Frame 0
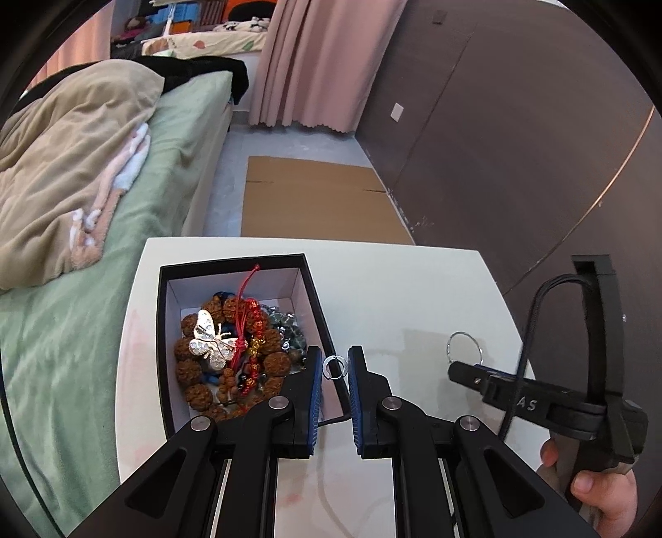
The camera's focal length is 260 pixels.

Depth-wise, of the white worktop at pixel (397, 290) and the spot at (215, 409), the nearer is the spot at (215, 409).
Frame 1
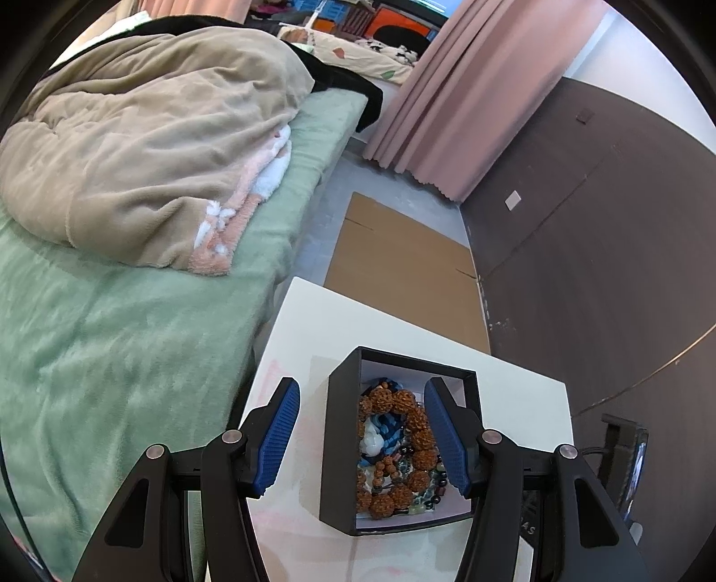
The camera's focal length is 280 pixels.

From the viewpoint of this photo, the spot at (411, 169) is 1431 mm away.
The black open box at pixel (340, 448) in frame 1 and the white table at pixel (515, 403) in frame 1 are 244 mm apart.
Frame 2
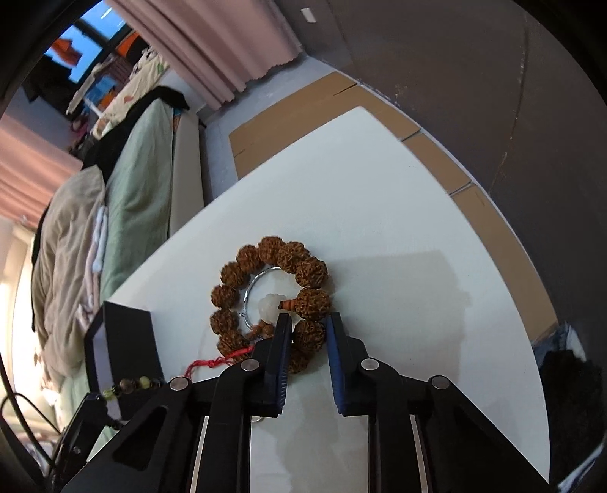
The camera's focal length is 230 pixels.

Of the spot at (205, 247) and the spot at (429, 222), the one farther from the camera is the spot at (205, 247).
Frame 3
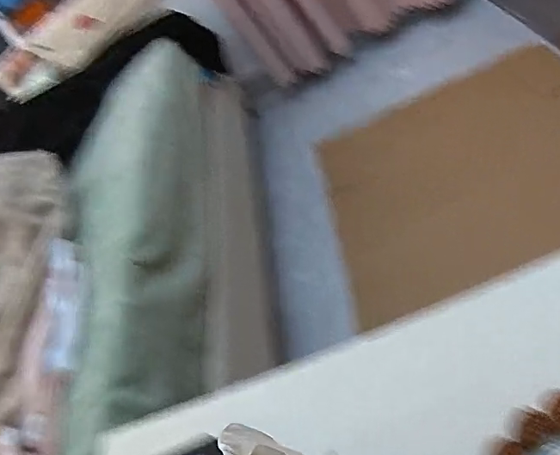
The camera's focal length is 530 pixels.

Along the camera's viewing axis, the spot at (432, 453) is 239 mm out.
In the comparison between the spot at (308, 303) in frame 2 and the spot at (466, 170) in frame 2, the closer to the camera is the spot at (308, 303) in frame 2.
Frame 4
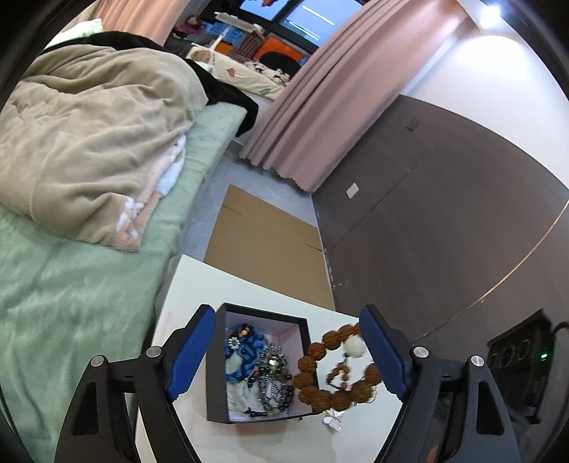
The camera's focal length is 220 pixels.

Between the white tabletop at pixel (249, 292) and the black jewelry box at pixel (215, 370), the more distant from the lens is the white tabletop.
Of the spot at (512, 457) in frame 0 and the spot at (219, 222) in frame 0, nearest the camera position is the spot at (512, 457) in frame 0.
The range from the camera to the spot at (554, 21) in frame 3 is 1050 mm.
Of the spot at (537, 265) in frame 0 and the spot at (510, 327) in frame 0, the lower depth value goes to the spot at (510, 327) in frame 0.
